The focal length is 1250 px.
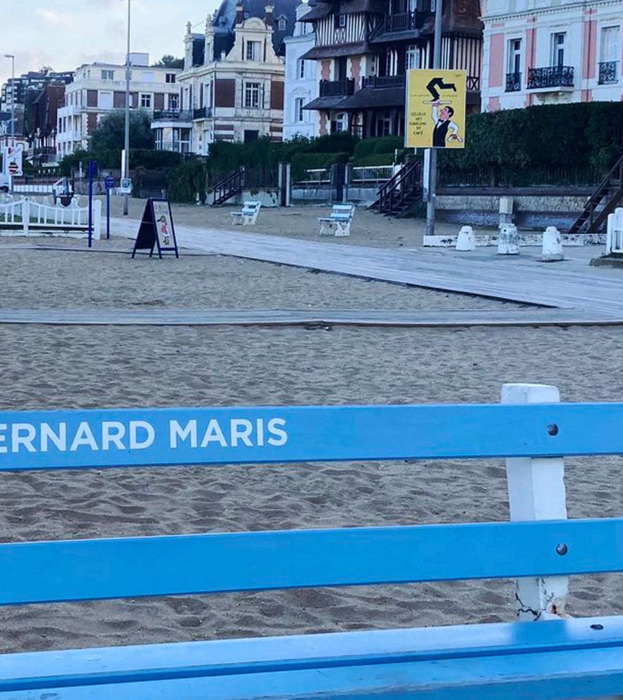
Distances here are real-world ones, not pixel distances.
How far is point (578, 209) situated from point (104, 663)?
119 feet

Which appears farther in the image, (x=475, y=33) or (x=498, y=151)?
(x=475, y=33)

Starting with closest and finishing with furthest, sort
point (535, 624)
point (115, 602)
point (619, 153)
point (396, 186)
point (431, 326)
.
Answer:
point (535, 624)
point (115, 602)
point (431, 326)
point (619, 153)
point (396, 186)

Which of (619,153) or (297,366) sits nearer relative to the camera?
(297,366)

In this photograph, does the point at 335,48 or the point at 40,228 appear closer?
the point at 40,228

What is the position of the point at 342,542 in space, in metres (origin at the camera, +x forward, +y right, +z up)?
(2.97, 0.07, -0.45)

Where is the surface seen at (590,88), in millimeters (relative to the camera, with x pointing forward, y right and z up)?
(52725, 11756, 11020)

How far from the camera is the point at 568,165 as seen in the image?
3977cm

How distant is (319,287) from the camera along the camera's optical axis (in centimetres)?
1937

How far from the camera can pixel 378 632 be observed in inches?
125

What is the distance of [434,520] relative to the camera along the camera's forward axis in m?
6.03

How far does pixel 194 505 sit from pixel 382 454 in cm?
324

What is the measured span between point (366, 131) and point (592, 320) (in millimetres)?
54702

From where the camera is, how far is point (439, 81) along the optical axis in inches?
1175

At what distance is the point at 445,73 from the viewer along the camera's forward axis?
29937mm

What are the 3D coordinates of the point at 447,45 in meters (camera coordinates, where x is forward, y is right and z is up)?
(63.13, 6.93, 15.46)

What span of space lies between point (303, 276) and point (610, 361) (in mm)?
10075

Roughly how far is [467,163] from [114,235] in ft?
45.3

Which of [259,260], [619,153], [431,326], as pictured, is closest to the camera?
[431,326]

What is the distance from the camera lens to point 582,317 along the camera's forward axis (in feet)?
50.0

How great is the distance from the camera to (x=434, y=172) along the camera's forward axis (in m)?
32.5

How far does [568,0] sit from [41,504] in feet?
169

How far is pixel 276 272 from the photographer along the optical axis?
22114mm
